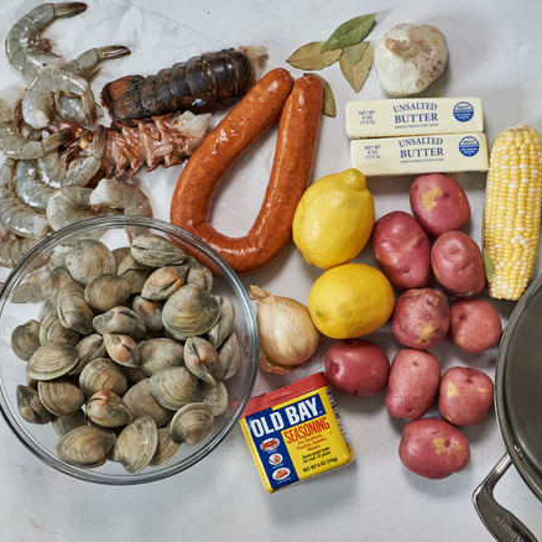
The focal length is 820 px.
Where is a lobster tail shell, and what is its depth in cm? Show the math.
Pixel: (183, 87)
Edge pixels: (103, 105), (256, 68)
Span in pixels = sqrt((256 - 103)^2 + (105 - 68)^2) = 157 px
True span: about 14.2 cm
Depth = focal length * true span / span in pixels = 820 * 14.2 / 157 = 74.2 cm
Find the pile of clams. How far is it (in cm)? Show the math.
Pixel: (125, 352)
Edge pixels: (115, 460), (135, 235)
Span in pixels = sqrt((135 - 115)^2 + (460 - 235)^2) = 226 px
True span: about 17.8 cm
Depth = focal length * true span / span in pixels = 820 * 17.8 / 226 = 64.6 cm
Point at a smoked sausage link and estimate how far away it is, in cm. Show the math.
Pixel: (281, 170)
Edge pixels: (217, 251), (303, 76)
Span in pixels = sqrt((303 - 217)^2 + (251 - 76)^2) = 195 px
True span: about 17.3 cm
Depth = focal length * true span / span in pixels = 820 * 17.3 / 195 = 72.7 cm
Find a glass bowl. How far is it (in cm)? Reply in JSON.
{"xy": [26, 312], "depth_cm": 68.4}
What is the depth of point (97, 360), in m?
0.64
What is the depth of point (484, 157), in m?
0.73
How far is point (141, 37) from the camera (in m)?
0.76
